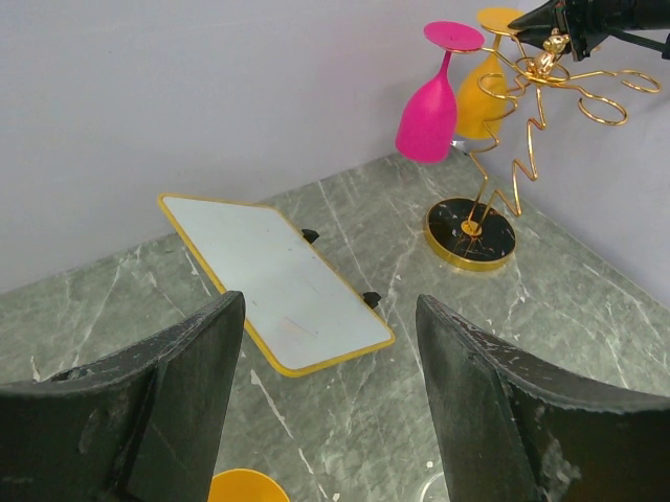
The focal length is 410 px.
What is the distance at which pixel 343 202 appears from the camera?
2.412 ft

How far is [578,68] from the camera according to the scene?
2.175 feet

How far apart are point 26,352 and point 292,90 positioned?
495 mm

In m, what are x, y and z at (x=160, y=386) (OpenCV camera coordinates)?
(-0.034, 0.026, 0.081)

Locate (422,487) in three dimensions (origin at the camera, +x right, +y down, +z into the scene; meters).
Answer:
(0.097, 0.257, 0.445)

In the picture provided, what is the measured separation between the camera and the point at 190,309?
56.4 centimetres

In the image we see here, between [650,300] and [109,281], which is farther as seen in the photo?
[650,300]

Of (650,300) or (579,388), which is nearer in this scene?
(579,388)

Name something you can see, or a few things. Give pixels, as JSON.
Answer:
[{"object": "rack", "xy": [529, 157]}]

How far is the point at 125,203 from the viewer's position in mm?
571

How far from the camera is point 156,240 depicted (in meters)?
0.639

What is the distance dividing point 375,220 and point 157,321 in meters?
0.380

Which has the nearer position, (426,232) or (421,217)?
(426,232)

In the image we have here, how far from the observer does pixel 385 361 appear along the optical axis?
540 mm

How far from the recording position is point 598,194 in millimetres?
712

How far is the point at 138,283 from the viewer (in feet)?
1.910

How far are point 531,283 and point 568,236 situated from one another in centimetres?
15.7

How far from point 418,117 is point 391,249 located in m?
0.211
